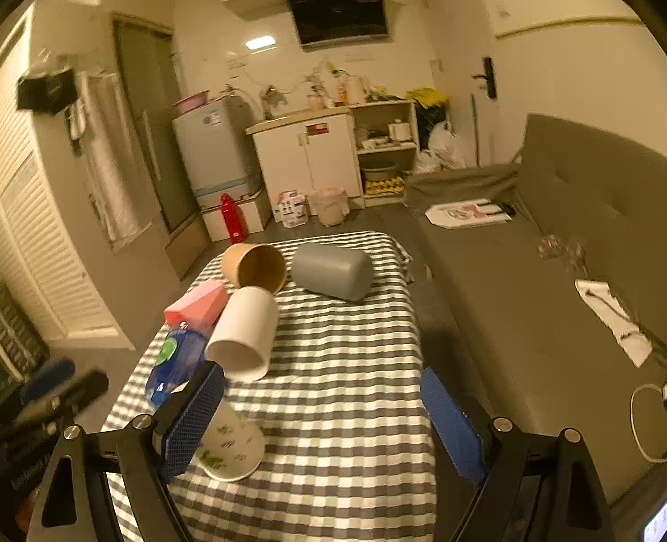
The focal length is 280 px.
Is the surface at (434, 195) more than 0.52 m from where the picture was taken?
Yep
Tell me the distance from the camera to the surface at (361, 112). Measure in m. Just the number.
1.934
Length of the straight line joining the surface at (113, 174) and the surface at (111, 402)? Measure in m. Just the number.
1.093
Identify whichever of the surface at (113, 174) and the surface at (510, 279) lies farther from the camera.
surface at (113, 174)
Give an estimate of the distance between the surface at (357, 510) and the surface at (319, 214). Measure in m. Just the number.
1.847
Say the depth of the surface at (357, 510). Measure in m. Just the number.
0.156
